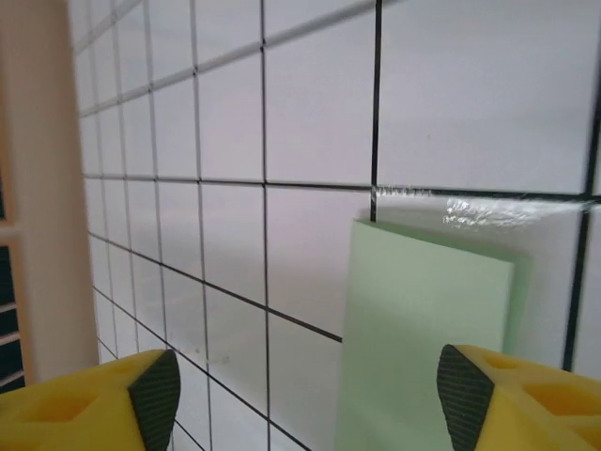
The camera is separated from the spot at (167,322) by 17.6 inches.
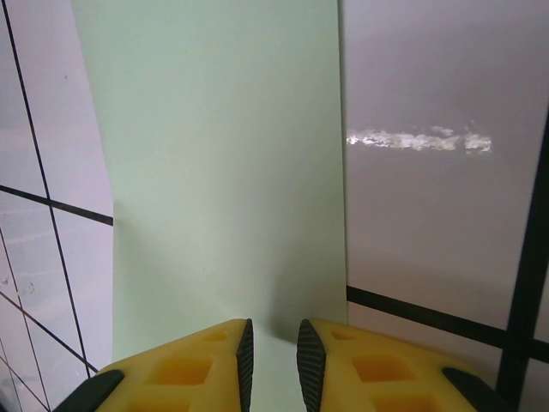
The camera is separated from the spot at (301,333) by 3.6 inches.
